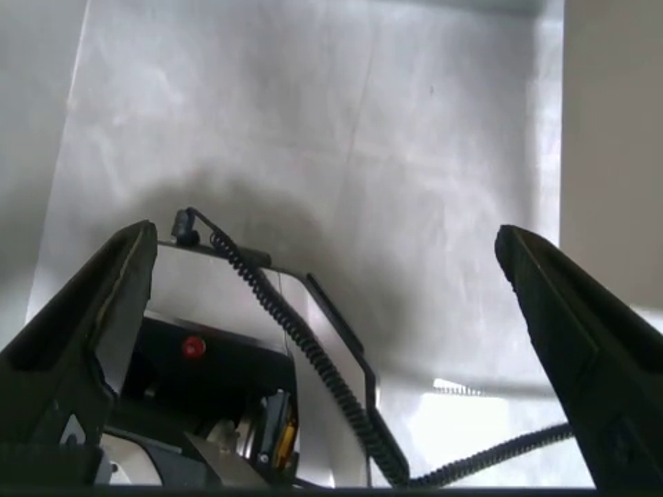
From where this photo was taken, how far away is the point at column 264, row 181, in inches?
30.6 in or so.
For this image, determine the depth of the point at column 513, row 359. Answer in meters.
Looks like 0.732 m.
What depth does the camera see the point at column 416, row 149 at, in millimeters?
About 751 mm from the camera.
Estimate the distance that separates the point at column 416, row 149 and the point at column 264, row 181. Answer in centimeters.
About 26.0 cm, straight-line.
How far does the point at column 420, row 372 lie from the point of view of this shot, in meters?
It's 0.747 m away.
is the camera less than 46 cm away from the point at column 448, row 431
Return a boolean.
False
